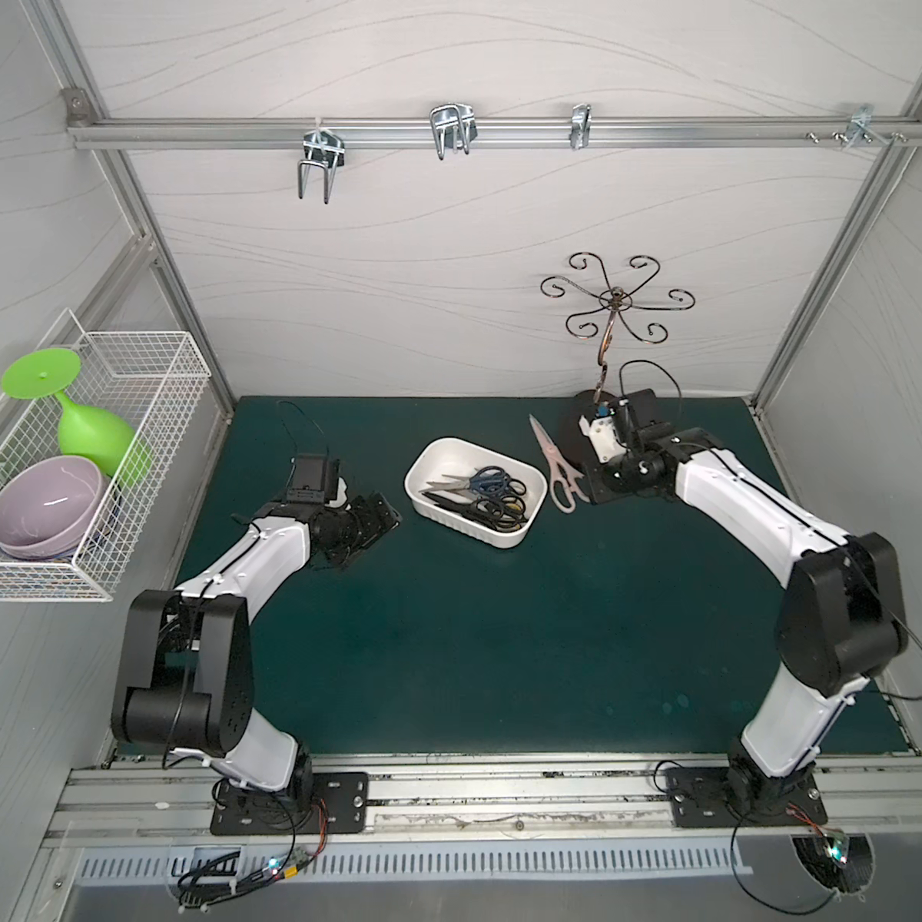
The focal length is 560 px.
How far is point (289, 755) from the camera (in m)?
0.645
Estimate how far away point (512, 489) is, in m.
1.066
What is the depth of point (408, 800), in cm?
76.9
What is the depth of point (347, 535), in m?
0.806
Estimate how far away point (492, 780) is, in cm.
78.0
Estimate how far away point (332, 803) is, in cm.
75.0
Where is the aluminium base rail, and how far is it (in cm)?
(154, 807), 76.6 cm
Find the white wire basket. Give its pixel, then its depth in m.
(87, 446), 0.647 m
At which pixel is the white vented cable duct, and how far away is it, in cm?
(135, 870), 71.2 cm
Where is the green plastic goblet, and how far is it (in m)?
(112, 444), 0.641 m
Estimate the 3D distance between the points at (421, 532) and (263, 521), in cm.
41.6
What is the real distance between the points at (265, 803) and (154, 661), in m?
0.348
